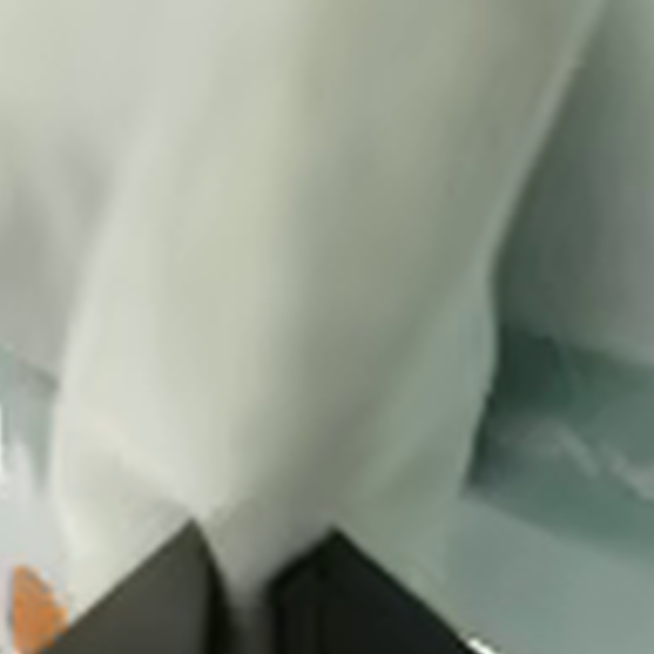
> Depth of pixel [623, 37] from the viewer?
25.0 centimeters.
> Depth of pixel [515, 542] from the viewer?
29.8 centimeters.
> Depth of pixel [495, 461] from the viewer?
29.7 centimeters.
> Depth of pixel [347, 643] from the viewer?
15.4 centimeters.
